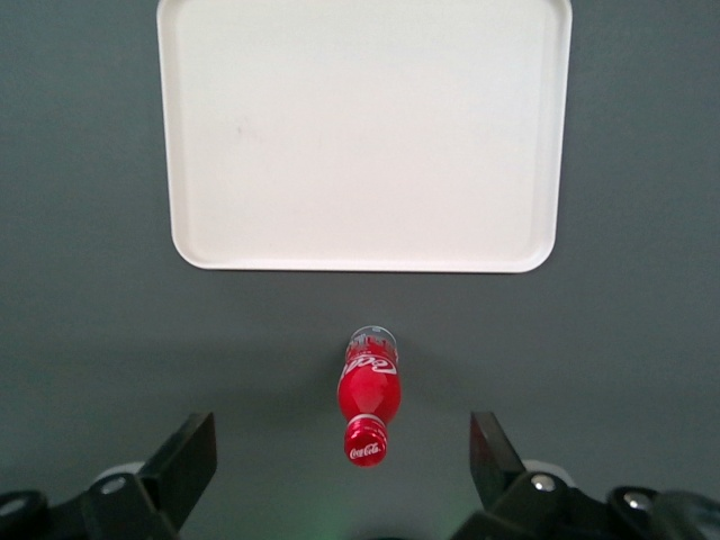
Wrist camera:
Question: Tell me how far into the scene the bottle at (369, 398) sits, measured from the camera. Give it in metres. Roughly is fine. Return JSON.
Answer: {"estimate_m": 0.31}

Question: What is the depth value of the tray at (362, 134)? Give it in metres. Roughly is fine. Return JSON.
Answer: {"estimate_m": 0.41}

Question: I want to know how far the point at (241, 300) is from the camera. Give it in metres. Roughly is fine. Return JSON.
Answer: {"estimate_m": 0.45}

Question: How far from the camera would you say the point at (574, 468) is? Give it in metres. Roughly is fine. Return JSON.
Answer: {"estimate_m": 0.47}

